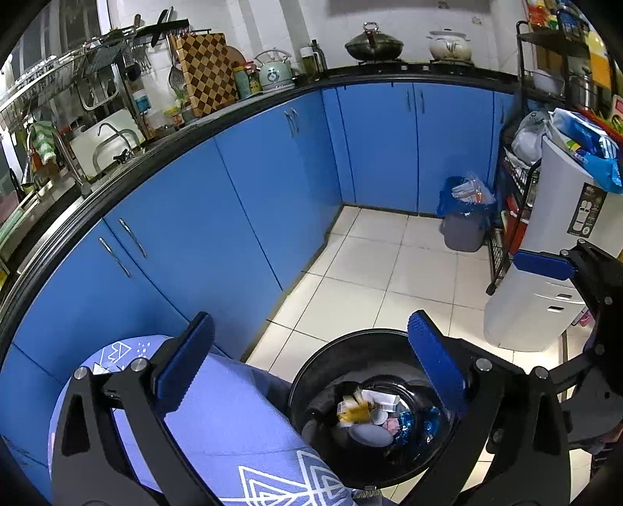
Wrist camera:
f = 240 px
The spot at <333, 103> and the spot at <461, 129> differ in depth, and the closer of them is the spot at <461, 129>.
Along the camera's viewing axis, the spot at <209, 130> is 55.8 centimetres out.
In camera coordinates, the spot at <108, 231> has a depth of 37.0 centimetres.
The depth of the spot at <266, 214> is 84.6 centimetres.
